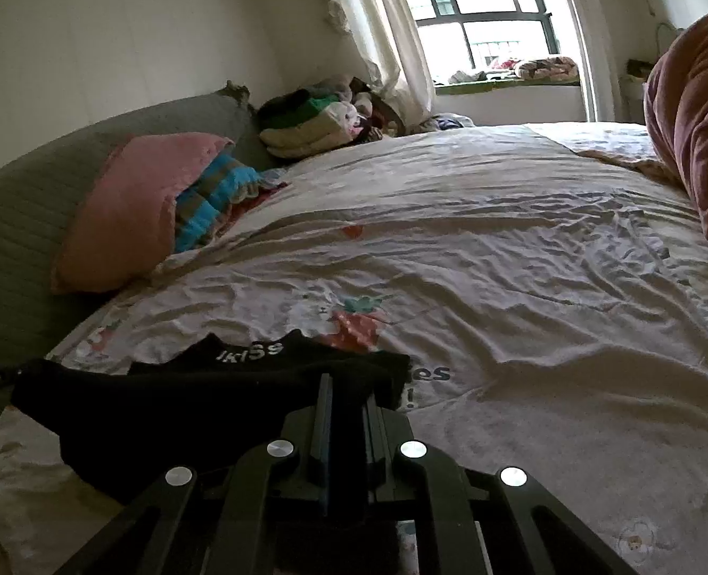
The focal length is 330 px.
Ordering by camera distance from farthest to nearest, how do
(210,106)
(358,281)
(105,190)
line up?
(210,106) > (105,190) > (358,281)

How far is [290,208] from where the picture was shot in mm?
920

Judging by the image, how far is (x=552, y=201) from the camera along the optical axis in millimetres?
493

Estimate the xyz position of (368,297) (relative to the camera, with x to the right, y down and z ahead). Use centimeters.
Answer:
(1.9, 1.2, 42.6)

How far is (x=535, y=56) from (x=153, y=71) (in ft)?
9.447

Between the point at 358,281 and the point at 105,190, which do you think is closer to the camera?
the point at 358,281

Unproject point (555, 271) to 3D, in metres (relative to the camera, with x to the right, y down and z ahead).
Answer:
(0.249, -0.023, 0.349)

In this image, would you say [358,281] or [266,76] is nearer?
[358,281]

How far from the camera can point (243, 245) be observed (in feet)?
2.197

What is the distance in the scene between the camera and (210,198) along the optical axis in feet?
2.754

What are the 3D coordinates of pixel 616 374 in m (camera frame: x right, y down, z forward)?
(0.224, 0.070, 0.203)

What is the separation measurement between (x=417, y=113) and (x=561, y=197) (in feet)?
6.563

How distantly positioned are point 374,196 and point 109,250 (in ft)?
2.304

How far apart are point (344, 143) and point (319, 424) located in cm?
179.0

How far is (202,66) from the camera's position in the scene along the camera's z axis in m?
1.576

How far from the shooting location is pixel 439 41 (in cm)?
241.7

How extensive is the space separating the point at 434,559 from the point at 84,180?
123.4cm

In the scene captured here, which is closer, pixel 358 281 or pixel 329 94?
pixel 358 281

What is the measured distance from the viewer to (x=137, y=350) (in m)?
0.475

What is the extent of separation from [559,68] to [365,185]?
93.50 inches

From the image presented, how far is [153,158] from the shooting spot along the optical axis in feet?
2.679

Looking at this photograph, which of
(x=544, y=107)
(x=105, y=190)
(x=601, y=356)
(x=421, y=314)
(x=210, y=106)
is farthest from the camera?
(x=544, y=107)

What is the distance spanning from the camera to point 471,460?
20.7 cm
